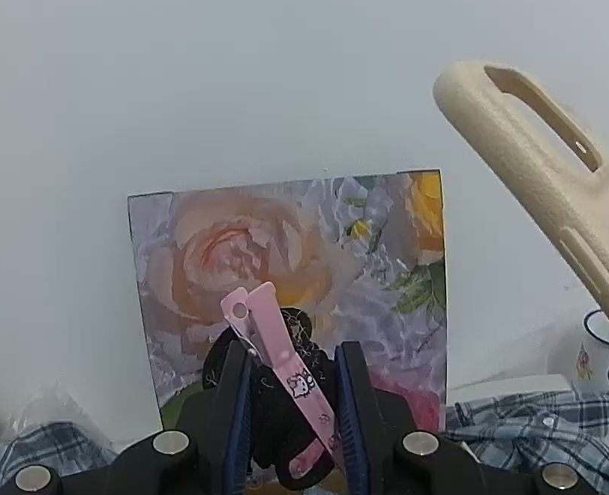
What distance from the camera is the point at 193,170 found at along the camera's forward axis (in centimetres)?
41.4

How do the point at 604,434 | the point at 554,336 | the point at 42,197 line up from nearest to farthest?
the point at 42,197, the point at 604,434, the point at 554,336

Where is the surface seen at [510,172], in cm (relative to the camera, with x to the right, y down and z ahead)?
(4.3, -1.5, 8.8)

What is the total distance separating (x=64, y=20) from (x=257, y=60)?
189mm

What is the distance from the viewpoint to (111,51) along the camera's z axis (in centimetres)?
36.6

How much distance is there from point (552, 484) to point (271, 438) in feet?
0.26

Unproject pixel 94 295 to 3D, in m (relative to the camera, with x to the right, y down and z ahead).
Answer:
(-0.210, 0.049, 0.428)

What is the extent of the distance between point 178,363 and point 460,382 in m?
0.36

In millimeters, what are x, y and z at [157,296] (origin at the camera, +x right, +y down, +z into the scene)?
(-135, 46, 412)

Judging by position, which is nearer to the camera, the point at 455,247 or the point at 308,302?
the point at 308,302

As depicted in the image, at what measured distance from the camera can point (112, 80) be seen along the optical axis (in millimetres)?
374

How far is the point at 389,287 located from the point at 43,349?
0.37 meters

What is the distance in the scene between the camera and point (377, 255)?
17.17 inches

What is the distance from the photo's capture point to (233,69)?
395mm

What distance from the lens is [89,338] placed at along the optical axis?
441 millimetres

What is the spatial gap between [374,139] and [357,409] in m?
0.38

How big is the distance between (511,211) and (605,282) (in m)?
0.46

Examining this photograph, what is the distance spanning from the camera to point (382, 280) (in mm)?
439

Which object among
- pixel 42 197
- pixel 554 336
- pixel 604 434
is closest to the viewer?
pixel 42 197

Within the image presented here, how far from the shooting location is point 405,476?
0.07 meters

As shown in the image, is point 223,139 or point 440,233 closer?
point 223,139

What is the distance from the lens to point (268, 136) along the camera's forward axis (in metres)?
0.42
